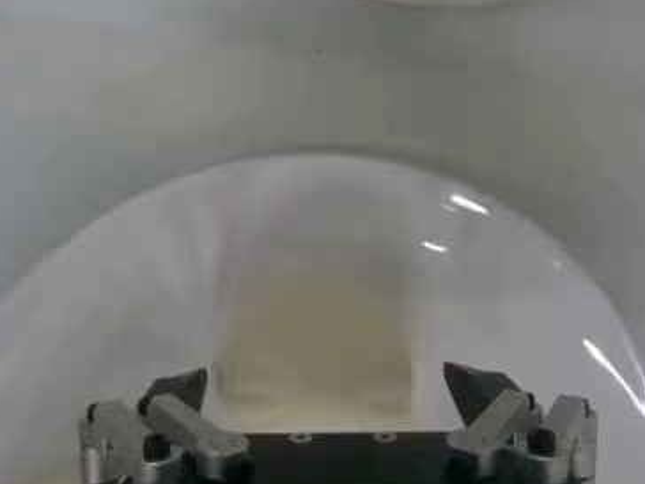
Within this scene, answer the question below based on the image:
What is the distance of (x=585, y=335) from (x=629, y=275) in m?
0.046

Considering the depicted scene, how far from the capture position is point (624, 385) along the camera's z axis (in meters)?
0.257

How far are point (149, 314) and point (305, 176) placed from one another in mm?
81

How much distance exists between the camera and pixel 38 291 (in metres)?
0.209

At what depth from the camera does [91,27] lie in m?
0.237

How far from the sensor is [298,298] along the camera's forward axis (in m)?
0.241

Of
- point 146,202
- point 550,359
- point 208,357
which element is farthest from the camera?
point 550,359

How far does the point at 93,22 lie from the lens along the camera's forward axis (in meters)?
0.237

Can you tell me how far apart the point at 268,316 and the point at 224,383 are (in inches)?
1.31

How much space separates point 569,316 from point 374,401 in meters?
0.091

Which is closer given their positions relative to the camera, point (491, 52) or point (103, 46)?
point (103, 46)

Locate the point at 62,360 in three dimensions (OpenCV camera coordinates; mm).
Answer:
(-99, 45, 218)

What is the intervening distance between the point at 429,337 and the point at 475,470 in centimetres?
10.3

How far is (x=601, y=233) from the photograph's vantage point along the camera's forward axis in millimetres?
275

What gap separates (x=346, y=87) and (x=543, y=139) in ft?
0.308

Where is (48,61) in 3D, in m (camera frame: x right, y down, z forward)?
(-0.112, -0.074, 0.234)

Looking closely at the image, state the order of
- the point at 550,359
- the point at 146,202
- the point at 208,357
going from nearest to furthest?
the point at 146,202 → the point at 208,357 → the point at 550,359

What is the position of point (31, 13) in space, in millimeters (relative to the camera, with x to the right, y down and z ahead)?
(-119, -93, 233)

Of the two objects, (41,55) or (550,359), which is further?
(550,359)

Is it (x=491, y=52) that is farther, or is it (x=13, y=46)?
(x=491, y=52)

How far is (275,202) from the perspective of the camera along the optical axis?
0.743 ft

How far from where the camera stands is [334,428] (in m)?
0.250

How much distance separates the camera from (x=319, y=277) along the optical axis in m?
0.241
